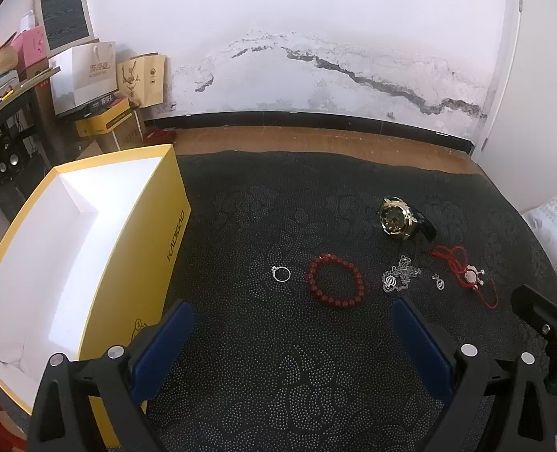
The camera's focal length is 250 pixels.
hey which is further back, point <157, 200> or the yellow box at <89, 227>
the yellow box at <89, 227>
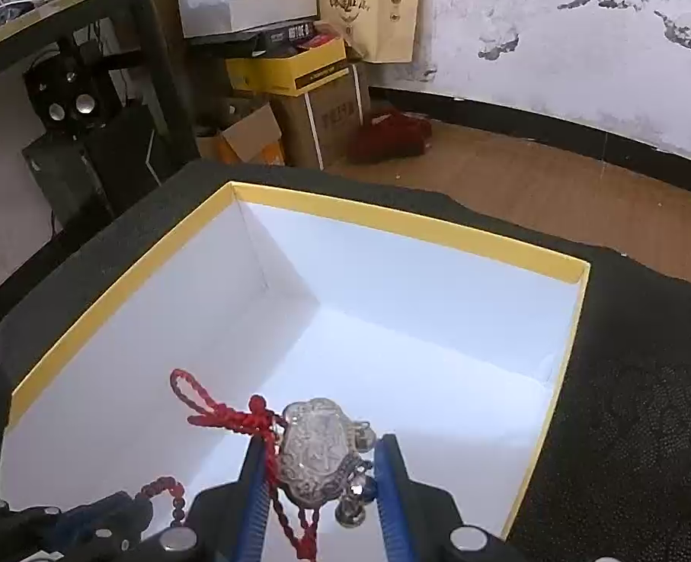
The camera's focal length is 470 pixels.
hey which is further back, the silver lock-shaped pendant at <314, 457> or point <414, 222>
point <414, 222>
